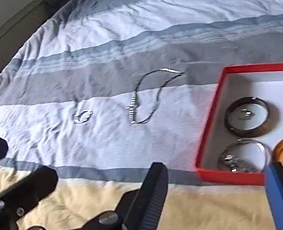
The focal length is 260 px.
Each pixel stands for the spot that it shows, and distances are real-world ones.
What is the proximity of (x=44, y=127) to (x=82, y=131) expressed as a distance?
0.444 ft

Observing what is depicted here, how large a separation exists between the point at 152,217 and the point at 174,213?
234mm

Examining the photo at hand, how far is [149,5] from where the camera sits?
91.9 cm

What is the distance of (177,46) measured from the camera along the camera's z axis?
598 millimetres

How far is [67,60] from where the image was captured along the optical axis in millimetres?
825

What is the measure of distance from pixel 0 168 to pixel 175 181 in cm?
42.8

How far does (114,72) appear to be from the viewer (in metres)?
0.633

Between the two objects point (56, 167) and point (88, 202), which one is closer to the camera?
point (88, 202)

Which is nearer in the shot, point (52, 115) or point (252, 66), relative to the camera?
point (252, 66)

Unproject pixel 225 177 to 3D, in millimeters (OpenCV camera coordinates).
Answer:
(103, 80, 309)

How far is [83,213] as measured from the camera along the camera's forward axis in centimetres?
38.2

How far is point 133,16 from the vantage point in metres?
0.876

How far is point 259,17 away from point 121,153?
47.4cm

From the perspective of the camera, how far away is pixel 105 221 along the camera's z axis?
87 millimetres

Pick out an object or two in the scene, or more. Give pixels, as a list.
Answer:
- silver bracelet (241,158)
- small silver ring (83,115)
- dark bangle (250,115)
- silver chain (148,98)

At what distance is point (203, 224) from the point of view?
0.292m

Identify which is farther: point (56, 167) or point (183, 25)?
point (183, 25)

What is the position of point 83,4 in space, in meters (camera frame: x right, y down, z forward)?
(-0.357, -0.598, 1.350)
